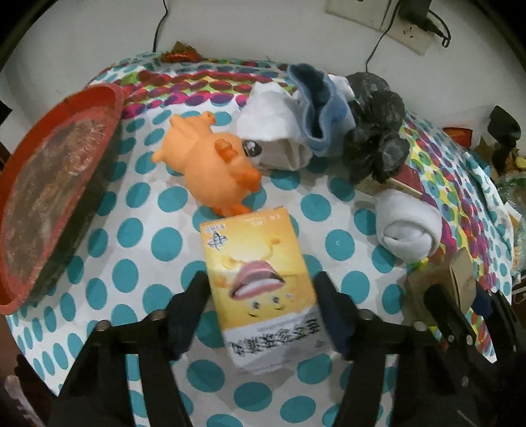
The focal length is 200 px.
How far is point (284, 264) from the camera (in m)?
0.10
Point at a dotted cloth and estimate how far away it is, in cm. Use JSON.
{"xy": [139, 254], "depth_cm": 12.6}
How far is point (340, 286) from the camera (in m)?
0.13
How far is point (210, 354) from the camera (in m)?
0.10
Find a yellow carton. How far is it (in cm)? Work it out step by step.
Position in the image: (263, 295)
Edges: (214, 303), (309, 276)
Size in the image = √((309 − 214)² + (303 − 276)²) = 99 px
Physical size ≈ 5.0 cm
Distance from the camera = focal length × physical size / size in the image = 200 × 5.0 / 99 = 10.1 cm
